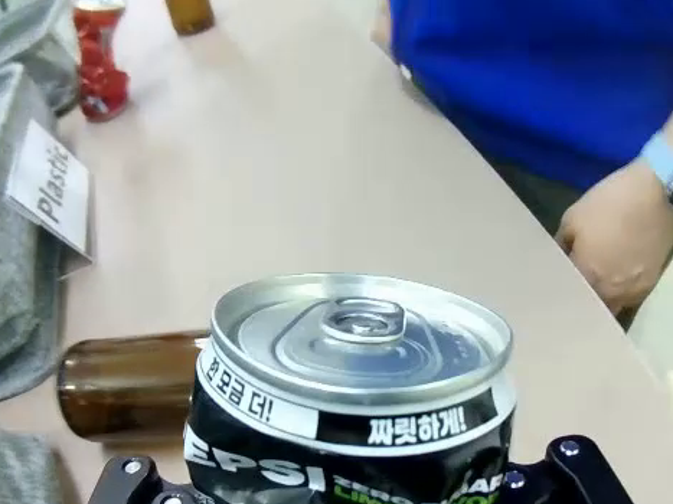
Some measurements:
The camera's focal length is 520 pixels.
Q: Tell me the distance from the camera to the point at (280, 7).
(1) 60.5cm
(2) 105.4cm
A: 1
Q: Which one is closer to the lens, the point at (414, 19) or the point at (556, 316), in this image?
(1) the point at (414, 19)
(2) the point at (556, 316)
A: 2
Q: How far back from the lens is the point at (629, 428)?
(1) 46.3cm
(2) 22.6cm
A: 2
